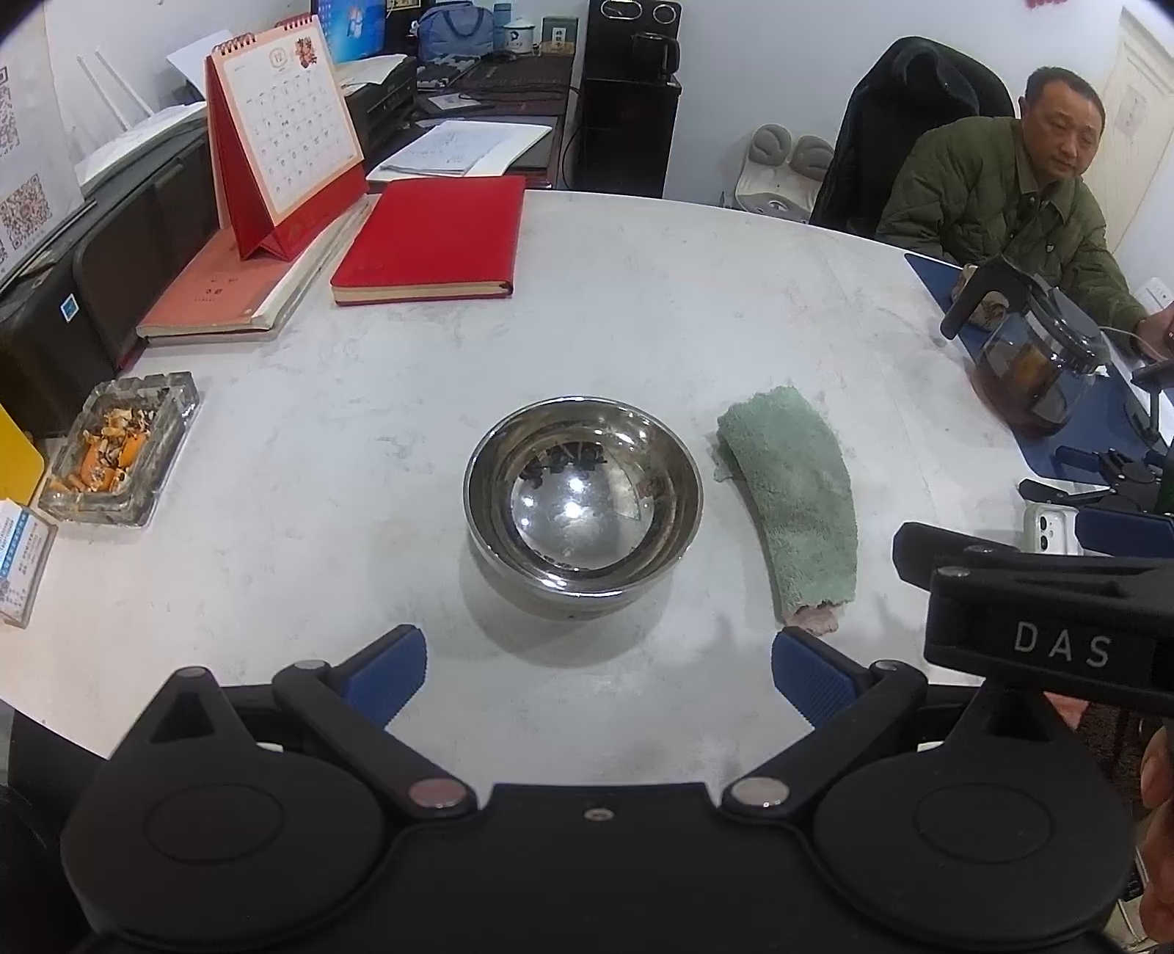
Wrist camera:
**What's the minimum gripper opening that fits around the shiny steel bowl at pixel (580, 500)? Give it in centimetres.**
The real-world width of the shiny steel bowl at pixel (580, 500) is close to 12.3cm.

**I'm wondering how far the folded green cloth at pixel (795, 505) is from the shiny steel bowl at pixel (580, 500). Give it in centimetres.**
The straight-line distance between the shiny steel bowl at pixel (580, 500) and the folded green cloth at pixel (795, 505) is 13.6cm.

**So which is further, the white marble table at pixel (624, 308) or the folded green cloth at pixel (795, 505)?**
Measured from the camera, the farther of the white marble table at pixel (624, 308) and the folded green cloth at pixel (795, 505) is the white marble table.

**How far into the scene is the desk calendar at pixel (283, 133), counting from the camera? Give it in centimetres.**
Looking through the camera, the desk calendar at pixel (283, 133) is about 36.6cm away.

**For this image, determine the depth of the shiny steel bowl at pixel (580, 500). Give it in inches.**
Relative to the camera, the shiny steel bowl at pixel (580, 500) sits at a depth of 11.8in.

